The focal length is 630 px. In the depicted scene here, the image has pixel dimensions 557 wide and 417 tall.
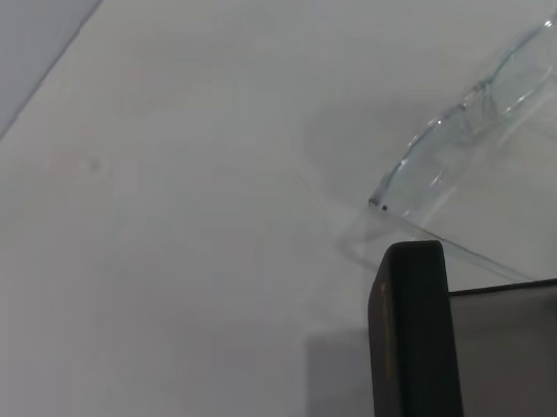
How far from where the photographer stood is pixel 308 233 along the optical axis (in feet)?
1.04

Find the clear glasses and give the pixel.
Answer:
(475,109)

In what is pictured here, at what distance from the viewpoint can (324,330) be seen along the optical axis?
29.4 cm

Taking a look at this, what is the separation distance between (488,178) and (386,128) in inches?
2.27

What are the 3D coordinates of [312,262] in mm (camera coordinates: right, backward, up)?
(17, -309, -26)

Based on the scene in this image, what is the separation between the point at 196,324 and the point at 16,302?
3.95 inches

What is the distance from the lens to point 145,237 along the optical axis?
1.094ft

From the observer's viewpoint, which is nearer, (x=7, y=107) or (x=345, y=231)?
(x=345, y=231)

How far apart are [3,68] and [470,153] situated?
0.863ft

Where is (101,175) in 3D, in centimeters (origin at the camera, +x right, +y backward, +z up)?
(-9.9, -35.5, 1.9)

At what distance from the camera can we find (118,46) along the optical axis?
39.4 centimetres

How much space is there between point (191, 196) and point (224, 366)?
0.09m

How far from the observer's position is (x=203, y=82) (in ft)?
1.22

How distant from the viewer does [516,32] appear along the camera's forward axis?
345 mm

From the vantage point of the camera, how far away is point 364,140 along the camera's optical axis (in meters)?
0.33

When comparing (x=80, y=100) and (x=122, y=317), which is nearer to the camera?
(x=122, y=317)

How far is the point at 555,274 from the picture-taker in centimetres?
28.5

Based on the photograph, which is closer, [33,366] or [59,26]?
[33,366]
